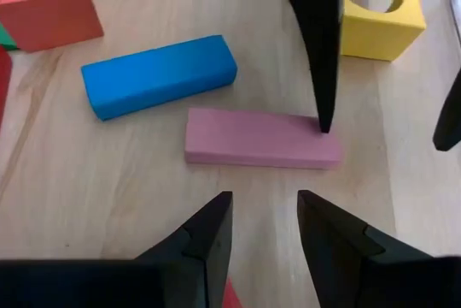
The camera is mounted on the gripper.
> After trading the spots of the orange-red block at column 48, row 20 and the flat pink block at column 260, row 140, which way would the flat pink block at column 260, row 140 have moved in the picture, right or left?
left
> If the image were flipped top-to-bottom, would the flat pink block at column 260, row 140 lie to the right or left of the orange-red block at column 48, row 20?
right
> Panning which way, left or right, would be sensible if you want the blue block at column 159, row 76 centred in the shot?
left
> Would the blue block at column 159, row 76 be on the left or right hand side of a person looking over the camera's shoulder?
left
